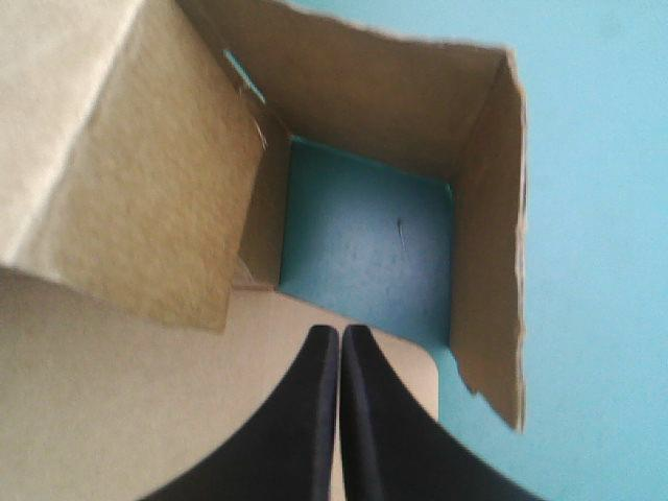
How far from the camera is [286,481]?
2.44 inches

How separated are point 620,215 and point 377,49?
0.191 metres

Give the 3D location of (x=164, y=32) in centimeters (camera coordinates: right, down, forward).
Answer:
(-5.3, -6.1, 16.3)

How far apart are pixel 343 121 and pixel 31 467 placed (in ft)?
0.889

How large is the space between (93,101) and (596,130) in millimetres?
275

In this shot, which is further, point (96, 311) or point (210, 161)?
point (96, 311)

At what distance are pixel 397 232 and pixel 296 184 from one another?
0.225 feet

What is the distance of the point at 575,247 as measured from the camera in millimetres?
294

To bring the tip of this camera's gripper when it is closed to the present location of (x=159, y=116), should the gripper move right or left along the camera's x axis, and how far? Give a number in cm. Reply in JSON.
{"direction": "left", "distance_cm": 5.5}

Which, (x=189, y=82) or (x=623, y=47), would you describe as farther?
(x=623, y=47)

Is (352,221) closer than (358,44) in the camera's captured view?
No

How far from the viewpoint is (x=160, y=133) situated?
0.530 ft

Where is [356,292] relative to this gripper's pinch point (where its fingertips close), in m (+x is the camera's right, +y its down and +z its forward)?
(0.012, 0.007, 0.181)

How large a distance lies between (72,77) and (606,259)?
0.276 m

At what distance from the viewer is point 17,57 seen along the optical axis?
5.67 inches

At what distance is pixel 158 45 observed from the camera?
0.525ft

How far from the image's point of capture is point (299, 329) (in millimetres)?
302

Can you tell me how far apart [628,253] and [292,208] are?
0.634 ft

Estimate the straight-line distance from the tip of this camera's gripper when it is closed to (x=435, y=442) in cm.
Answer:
5.0

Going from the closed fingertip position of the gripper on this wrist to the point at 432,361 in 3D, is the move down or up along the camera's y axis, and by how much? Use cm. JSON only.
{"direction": "down", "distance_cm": 4.4}

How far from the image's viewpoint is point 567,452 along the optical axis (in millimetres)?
277

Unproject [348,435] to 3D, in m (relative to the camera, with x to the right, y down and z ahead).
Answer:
(0.003, 0.038, 0.095)

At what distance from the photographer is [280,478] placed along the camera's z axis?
0.063 m

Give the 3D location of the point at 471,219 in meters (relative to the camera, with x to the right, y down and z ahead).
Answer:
(0.067, -0.003, 0.249)

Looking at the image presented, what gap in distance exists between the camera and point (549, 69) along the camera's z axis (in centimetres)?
31.3
